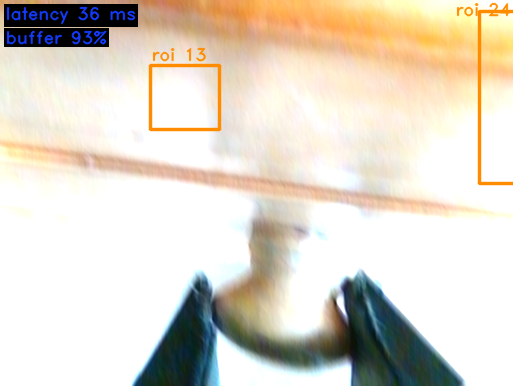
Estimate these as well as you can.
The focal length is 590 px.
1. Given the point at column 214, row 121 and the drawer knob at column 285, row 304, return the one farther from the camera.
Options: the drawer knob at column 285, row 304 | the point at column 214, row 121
the drawer knob at column 285, row 304
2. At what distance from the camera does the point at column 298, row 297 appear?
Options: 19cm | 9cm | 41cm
9cm
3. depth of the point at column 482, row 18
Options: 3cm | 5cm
5cm
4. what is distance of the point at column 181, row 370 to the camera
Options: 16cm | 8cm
8cm
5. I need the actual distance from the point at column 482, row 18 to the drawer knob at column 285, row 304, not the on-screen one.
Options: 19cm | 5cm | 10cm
5cm
